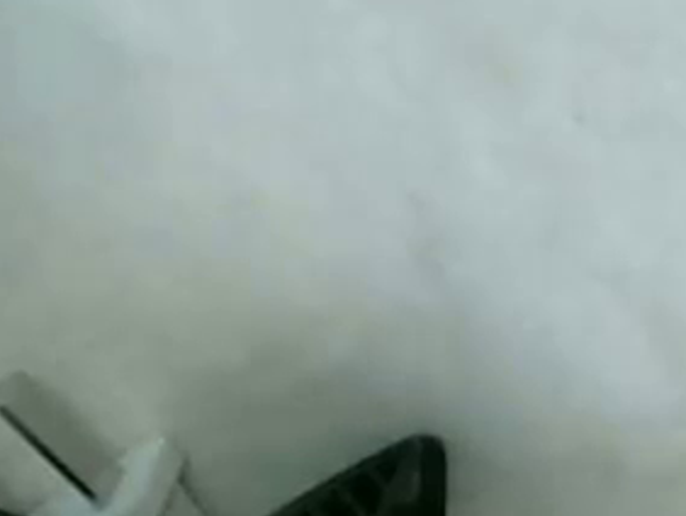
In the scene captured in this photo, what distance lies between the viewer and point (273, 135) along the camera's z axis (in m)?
0.14

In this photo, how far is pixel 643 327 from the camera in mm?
133

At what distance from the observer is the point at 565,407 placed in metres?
0.14

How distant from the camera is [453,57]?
12.7 cm

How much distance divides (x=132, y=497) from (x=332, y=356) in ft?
0.10

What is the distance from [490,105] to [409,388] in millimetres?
38

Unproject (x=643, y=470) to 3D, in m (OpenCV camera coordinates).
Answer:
(0.039, 0.028, 0.139)

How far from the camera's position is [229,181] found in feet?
0.45

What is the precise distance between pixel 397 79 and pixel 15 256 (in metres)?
0.06

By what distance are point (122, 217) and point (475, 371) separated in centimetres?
4.8

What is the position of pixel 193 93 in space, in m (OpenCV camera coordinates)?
(-0.017, -0.019, 0.135)

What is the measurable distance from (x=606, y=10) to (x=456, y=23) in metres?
0.02

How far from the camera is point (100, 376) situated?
0.15 m

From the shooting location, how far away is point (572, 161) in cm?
12.8

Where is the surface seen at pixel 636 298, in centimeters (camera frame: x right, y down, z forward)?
(3.6, 0.5, 13.2)

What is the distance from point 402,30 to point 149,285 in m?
0.05

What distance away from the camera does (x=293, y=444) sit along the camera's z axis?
0.15 m

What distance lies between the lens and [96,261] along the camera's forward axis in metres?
0.14
